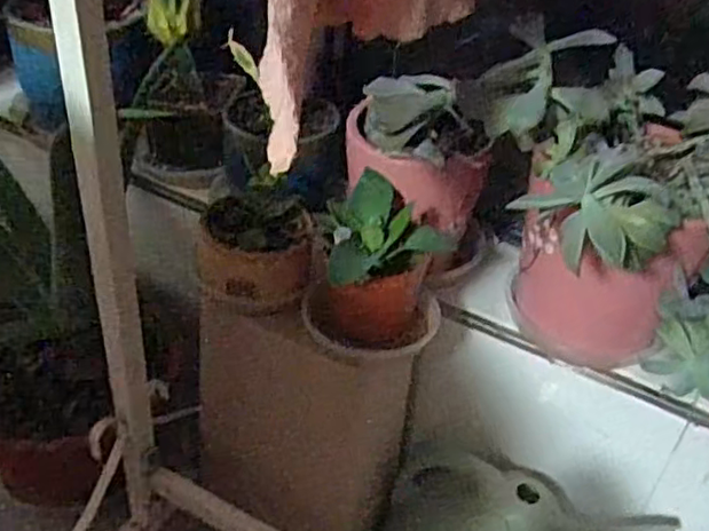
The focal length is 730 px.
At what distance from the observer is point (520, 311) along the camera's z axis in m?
0.723

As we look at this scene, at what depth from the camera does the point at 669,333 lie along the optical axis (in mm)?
563

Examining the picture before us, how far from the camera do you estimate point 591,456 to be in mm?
743

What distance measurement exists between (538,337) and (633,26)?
30.9 centimetres

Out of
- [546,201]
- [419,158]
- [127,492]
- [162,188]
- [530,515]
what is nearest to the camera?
[546,201]

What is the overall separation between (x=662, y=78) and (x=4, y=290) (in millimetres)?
716

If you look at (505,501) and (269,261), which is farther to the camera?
(505,501)

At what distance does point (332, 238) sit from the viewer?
643mm

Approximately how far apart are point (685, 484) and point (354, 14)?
552mm

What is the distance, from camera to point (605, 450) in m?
0.732

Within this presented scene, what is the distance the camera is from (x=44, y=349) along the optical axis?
821 millimetres

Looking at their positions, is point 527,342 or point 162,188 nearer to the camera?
point 527,342

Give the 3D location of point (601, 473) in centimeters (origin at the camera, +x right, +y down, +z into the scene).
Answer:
(25.4, 21.4, 74.6)

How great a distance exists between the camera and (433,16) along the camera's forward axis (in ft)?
1.475

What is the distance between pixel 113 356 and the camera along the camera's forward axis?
677mm

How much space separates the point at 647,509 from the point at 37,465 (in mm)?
635

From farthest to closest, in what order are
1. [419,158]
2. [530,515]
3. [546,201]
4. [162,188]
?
[162,188] → [530,515] → [419,158] → [546,201]

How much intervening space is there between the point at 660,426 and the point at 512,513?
170mm

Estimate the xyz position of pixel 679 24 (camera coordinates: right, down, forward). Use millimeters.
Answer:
(291, -216, 648)

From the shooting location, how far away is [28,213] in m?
0.844

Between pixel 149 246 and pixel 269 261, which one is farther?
pixel 149 246

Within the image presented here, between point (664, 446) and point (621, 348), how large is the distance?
0.106m

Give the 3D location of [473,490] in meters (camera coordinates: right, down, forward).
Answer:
(0.124, 0.234, 0.759)
